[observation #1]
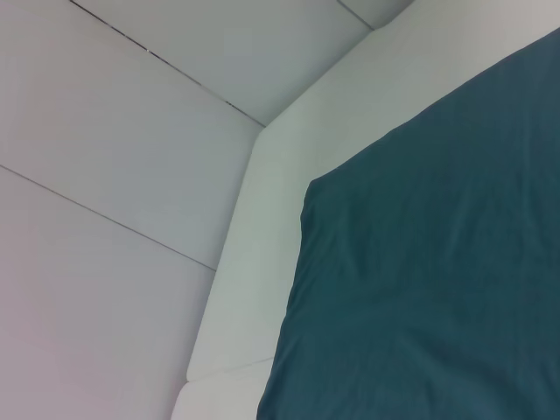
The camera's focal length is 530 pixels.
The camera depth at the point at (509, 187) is 49.8 cm.
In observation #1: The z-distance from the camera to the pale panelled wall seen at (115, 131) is 102.5 cm.
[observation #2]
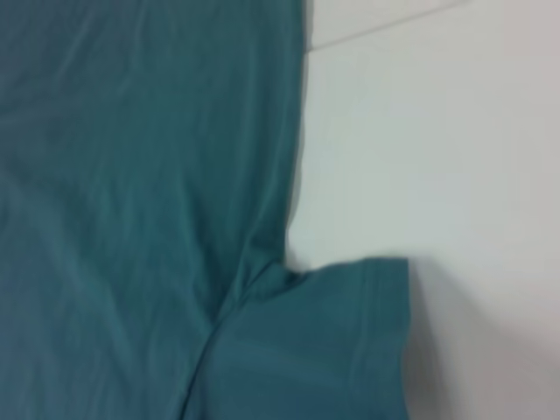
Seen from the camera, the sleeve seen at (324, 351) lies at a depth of 25.2 cm.
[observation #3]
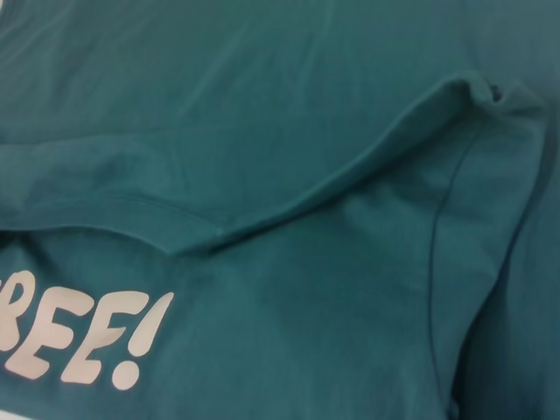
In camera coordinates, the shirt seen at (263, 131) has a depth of 32.0 cm.
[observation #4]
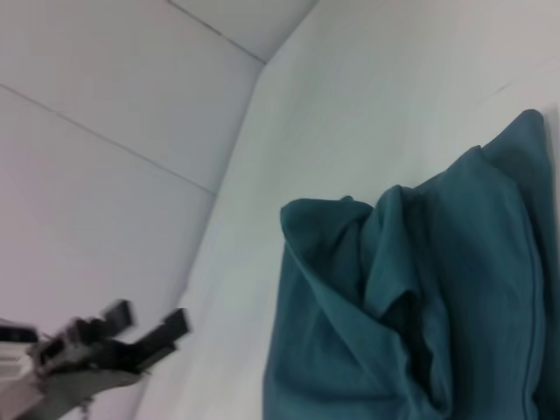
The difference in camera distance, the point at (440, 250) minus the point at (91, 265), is -57.2 cm.
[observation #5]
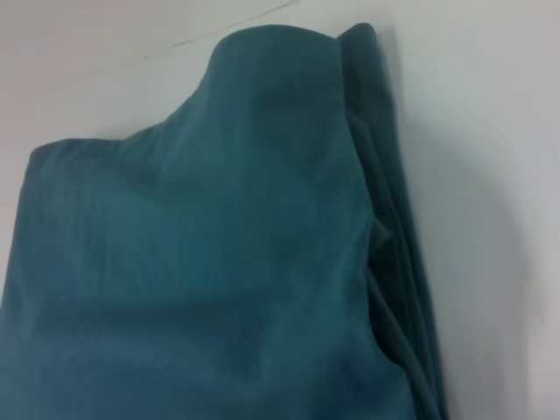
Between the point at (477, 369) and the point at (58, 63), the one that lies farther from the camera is the point at (58, 63).
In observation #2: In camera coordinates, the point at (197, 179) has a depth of 34.2 cm.
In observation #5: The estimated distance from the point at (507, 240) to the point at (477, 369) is 5.5 cm.
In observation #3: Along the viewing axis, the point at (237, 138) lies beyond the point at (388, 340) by 10.4 cm.
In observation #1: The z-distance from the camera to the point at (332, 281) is 67.7 cm.
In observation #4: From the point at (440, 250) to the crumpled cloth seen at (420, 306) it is 4.6 cm.
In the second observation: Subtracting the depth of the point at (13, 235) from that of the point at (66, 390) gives -8.9 cm.
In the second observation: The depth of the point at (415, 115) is 29.5 cm.
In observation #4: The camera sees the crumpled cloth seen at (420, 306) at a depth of 35.3 cm.
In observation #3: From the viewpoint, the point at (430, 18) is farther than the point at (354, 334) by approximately 9.1 cm.
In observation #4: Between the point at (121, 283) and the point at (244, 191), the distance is 27.8 cm.
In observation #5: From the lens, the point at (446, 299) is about 22.6 cm away.
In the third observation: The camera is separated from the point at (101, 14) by 47.3 cm.
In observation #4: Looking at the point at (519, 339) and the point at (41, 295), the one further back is the point at (41, 295).
